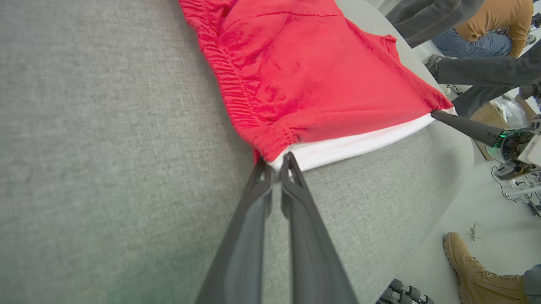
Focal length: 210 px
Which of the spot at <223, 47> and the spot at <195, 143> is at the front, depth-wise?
spot at <195, 143>
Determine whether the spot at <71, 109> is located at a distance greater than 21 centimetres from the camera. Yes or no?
No.
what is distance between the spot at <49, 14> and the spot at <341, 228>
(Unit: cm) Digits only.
21.7
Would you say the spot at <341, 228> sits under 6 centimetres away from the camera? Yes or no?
No.
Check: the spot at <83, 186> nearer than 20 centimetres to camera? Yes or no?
Yes.
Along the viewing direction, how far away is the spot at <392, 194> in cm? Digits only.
19.4
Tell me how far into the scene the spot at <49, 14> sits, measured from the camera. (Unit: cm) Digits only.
10.0
